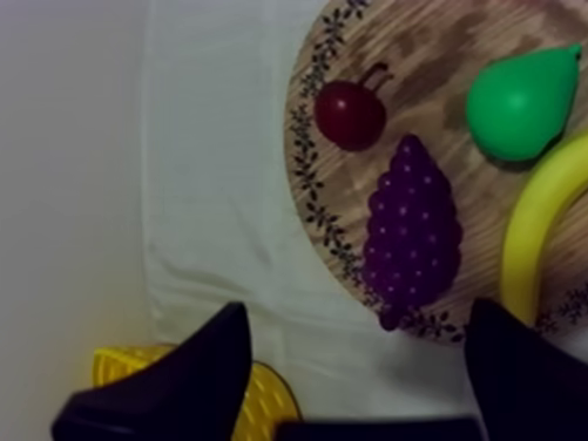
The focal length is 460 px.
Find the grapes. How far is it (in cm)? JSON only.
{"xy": [413, 229], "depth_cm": 30.3}
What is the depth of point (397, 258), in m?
0.307
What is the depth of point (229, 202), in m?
0.448
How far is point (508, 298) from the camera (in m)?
0.287
